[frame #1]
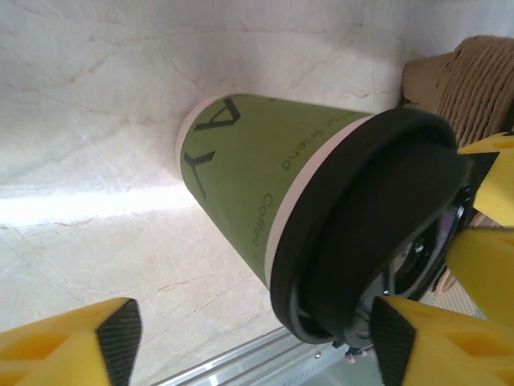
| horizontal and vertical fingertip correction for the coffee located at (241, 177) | 0.5 cm to the left, then 2.9 cm up |
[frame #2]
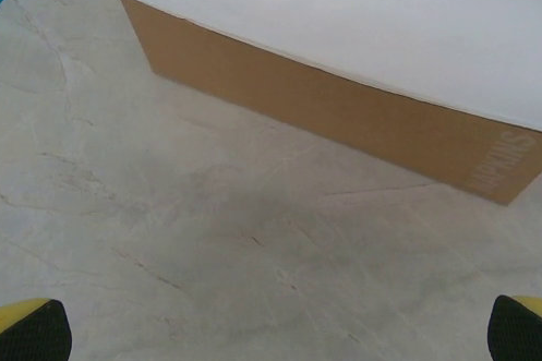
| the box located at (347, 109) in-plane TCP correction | 3.1 cm to the right, then 0.9 cm up |
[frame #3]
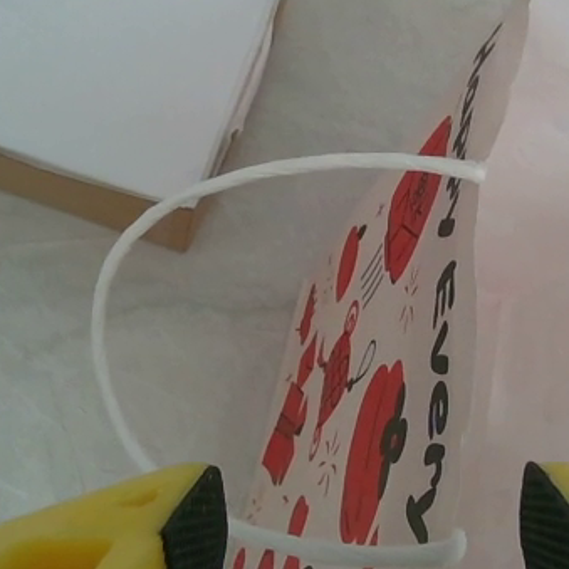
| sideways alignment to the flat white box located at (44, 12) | 17.7 cm to the left |
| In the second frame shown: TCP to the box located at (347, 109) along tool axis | 11.1 cm |
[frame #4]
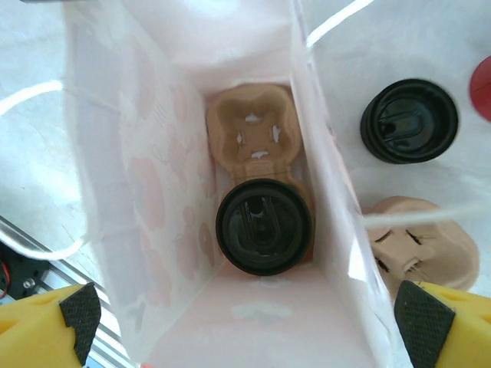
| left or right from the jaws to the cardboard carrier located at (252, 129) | right |
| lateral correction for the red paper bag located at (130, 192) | left |
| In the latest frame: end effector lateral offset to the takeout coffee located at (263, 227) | 1.7 cm to the right |
